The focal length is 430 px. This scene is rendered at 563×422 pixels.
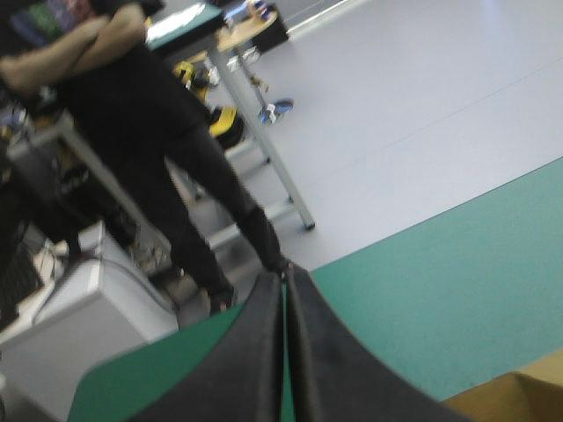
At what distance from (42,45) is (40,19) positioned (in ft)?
0.20

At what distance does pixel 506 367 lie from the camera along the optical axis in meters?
0.42

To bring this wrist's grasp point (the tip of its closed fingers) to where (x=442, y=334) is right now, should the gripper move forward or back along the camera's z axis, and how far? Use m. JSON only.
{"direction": "forward", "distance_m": 0.351}

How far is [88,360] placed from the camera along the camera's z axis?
132.6cm

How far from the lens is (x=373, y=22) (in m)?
3.75

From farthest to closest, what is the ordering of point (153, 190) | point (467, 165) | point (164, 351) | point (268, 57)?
1. point (268, 57)
2. point (467, 165)
3. point (153, 190)
4. point (164, 351)

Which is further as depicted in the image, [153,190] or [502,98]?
[502,98]

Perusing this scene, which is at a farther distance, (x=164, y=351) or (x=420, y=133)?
(x=420, y=133)

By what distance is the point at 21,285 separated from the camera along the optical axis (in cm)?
130.6

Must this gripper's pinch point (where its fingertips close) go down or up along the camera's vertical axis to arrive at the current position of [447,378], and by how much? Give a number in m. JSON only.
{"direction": "down", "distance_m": 0.155}

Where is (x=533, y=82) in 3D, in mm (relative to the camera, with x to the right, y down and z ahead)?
(1189, -500, 2048)

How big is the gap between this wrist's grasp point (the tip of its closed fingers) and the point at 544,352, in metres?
0.41

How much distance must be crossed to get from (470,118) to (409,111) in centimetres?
34.9

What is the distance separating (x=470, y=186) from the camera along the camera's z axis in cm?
166.3

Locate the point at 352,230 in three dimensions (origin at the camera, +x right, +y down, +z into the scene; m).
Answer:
(0.295, 0.166, 1.733)

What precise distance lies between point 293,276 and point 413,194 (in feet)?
5.69

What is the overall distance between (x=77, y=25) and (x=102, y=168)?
0.54m

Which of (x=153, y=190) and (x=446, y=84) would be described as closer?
(x=153, y=190)

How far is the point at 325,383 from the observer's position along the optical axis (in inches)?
2.65

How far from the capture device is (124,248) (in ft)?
6.10

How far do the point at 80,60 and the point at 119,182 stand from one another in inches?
15.71

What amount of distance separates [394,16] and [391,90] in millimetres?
1381

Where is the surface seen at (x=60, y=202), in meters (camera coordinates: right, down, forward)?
(-0.834, 0.051, 1.679)

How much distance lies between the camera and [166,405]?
0.205 feet

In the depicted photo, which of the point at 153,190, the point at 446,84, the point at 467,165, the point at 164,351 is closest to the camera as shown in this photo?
the point at 164,351

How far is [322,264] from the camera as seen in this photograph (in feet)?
5.42

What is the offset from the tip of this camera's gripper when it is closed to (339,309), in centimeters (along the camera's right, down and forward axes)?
(7.7, 12.2, 43.2)
